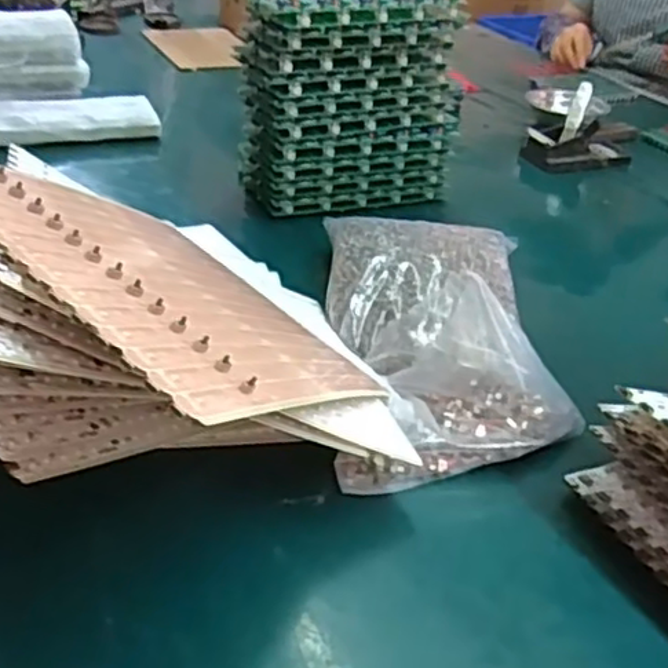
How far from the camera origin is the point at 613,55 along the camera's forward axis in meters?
1.687

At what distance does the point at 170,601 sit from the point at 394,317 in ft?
0.984

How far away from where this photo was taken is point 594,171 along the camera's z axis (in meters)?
1.245

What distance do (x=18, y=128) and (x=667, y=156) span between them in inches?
36.44

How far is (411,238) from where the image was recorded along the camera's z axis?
75.0 centimetres

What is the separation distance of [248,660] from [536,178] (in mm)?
912

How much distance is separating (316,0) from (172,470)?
0.517 m

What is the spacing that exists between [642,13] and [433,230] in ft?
3.886

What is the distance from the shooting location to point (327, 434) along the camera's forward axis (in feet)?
1.667

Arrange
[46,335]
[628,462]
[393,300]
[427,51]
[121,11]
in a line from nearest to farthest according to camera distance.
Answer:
[46,335] < [628,462] < [393,300] < [427,51] < [121,11]

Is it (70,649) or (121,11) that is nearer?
(70,649)

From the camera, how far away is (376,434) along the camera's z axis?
53.9 centimetres

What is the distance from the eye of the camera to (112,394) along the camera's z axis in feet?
1.574

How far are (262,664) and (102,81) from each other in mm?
1375

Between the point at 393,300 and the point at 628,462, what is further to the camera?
the point at 393,300

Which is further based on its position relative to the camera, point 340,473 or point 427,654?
point 340,473

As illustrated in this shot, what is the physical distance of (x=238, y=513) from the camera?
0.536m

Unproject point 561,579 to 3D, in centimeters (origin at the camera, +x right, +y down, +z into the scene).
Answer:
(14.4, 15.5, 51.3)

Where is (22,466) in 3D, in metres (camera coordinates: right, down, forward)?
(-0.187, 0.079, 0.496)

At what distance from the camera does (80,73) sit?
3.917 feet

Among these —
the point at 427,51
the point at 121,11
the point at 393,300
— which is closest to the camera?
the point at 393,300

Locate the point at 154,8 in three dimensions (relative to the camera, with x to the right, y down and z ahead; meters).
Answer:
(-0.372, -0.676, 1.673)

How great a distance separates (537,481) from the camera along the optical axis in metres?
0.601
